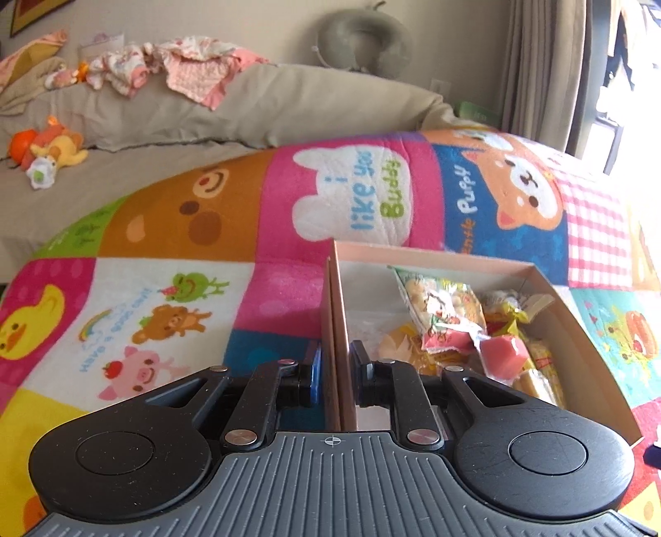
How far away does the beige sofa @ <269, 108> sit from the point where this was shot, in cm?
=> 82.7 centimeters
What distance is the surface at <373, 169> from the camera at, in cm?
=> 33.3 centimeters
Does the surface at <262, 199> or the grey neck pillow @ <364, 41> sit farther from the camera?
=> the grey neck pillow @ <364, 41>
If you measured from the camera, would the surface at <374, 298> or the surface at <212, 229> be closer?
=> the surface at <374, 298>
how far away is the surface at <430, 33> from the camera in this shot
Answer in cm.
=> 82.9 centimeters
